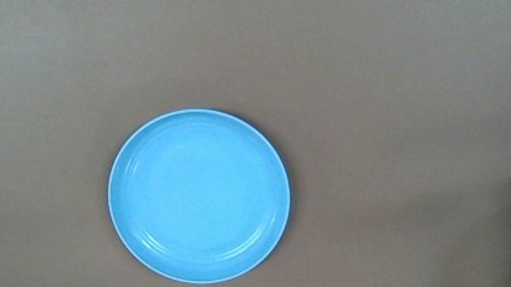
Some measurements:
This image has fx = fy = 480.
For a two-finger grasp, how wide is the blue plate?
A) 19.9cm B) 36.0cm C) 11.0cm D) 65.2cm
A) 19.9cm

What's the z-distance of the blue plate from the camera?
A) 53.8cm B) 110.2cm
A) 53.8cm

